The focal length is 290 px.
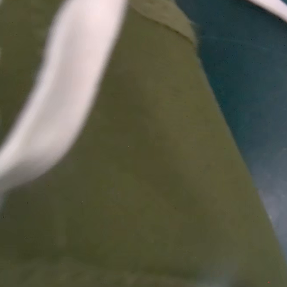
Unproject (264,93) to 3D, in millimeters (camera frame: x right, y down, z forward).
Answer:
(53, -21, 120)

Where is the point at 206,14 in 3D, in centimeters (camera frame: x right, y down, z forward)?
(2.7, -5.1, 11.4)

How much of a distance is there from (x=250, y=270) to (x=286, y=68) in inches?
3.04

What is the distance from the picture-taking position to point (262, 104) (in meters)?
0.122

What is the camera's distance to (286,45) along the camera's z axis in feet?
0.373

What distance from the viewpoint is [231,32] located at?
0.115 meters

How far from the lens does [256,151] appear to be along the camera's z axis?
128mm

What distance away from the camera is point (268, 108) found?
4.80 inches

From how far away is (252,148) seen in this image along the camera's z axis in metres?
0.127

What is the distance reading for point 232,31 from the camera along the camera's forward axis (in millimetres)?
115

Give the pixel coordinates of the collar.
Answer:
(126,201)

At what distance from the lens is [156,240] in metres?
0.077
